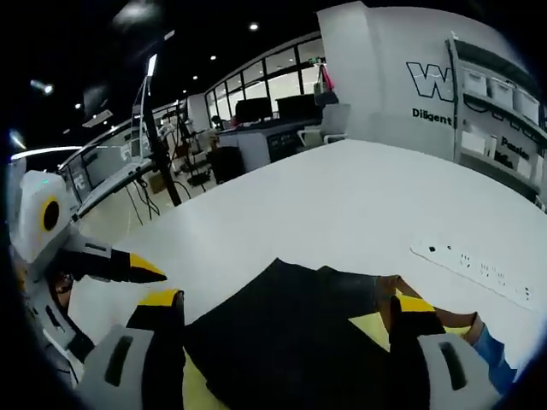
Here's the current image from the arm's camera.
Measured in 3D, the distance from the point at (280, 120) to the point at (218, 98) is 3920 mm.
The point at (280, 120) lies at roughly 2420 mm from the camera.
Of the point at (306, 301) and the point at (207, 138), the lower depth value goes to the point at (306, 301).
The distance between the lens and the point at (379, 169) is 429 mm.
